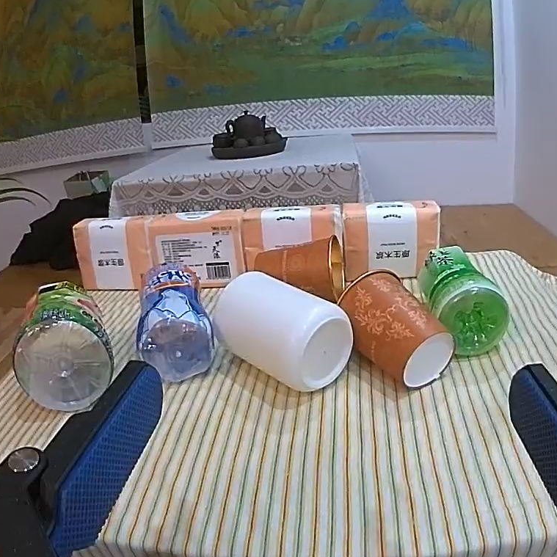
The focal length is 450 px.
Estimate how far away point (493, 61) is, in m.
1.71
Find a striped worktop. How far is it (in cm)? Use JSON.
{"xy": [332, 478], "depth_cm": 25.4}
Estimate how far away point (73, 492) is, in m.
0.06
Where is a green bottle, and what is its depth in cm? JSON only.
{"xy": [463, 301], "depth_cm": 35.5}
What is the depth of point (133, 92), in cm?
173.5
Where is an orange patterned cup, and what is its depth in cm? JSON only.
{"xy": [394, 326], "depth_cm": 33.1}
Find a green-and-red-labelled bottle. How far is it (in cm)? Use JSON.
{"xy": [62, 343], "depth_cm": 28.8}
